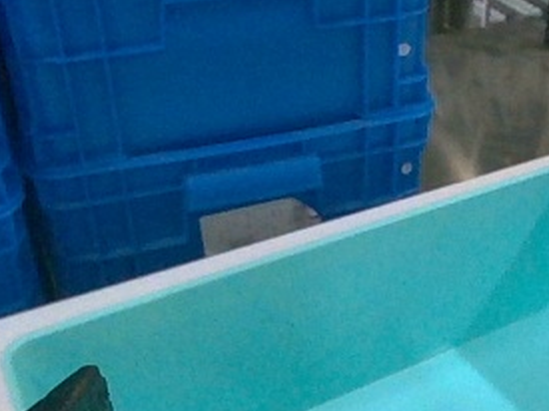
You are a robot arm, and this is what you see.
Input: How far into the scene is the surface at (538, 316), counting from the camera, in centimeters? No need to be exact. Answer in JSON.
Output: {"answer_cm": 47}
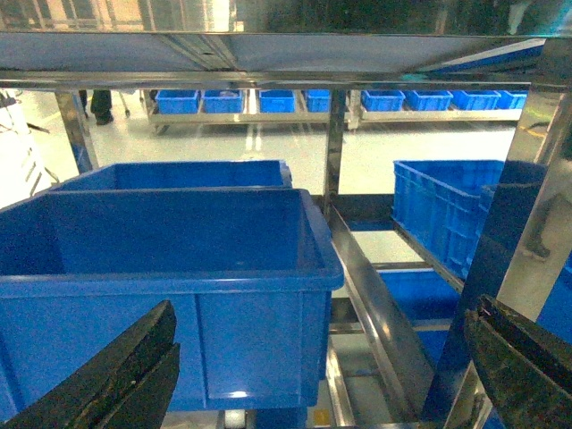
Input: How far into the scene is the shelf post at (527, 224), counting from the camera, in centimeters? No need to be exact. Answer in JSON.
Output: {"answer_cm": 22}
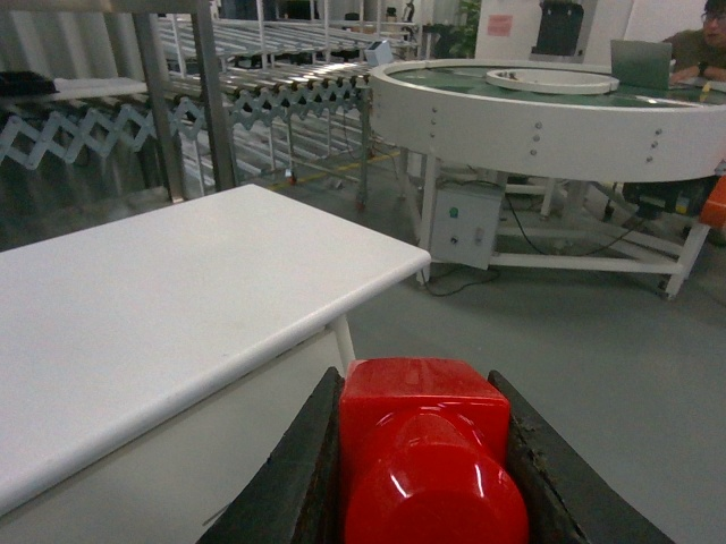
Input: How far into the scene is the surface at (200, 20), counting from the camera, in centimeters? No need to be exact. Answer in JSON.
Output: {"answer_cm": 110}
